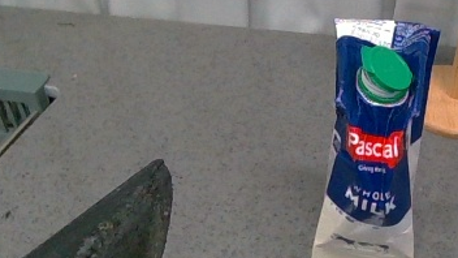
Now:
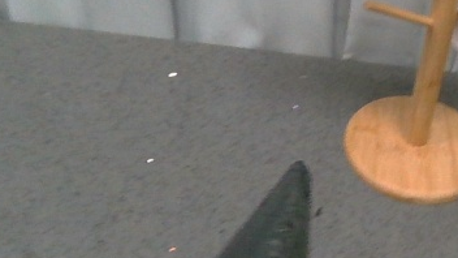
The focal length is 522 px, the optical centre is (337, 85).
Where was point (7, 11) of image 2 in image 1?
[108, 8]
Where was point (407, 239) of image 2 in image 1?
[457, 162]
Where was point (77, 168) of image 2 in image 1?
[194, 117]
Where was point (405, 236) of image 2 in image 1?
[455, 160]
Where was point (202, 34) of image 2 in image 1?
[271, 23]
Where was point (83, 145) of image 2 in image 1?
[195, 102]
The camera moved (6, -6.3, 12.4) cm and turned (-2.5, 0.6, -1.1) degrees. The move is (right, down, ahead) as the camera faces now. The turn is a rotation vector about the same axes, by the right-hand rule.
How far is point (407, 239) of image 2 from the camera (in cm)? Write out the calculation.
Match in image 1: (457, 162)
Lens distortion: small
Without the rotation = (457, 162) rotated by (2.5, -0.6, 1.1) degrees = (449, 141)
Disparity in y = 141 - 239 = -98 px
Pixels from centre = 141 - 85 = 56 px
Depth = (focal length · move down - pixels from centre · move ahead) / disparity = (522 · (-6.3) - 56 · 12.4) / (-98) = (-3288.6 - 694.4) / (-98) = -3983 / (-98) = 40.6 cm
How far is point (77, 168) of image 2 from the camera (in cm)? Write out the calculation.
Match in image 1: (194, 117)
Lens distortion: small
Without the rotation = (194, 117) rotated by (2.5, -0.6, 1.1) degrees = (188, 91)
Disparity in x = 188 - 77 = 111 px
Pixels from centre = 188 - 337 = -149 px
Depth = (focal length · move right - pixels from centre · move ahead) / disparity = (522 · 6 - (-149) · 12.4) / 111 = (3132 - (-1847.6)) / 111 = 4979.6 / 111 = 44.9 cm
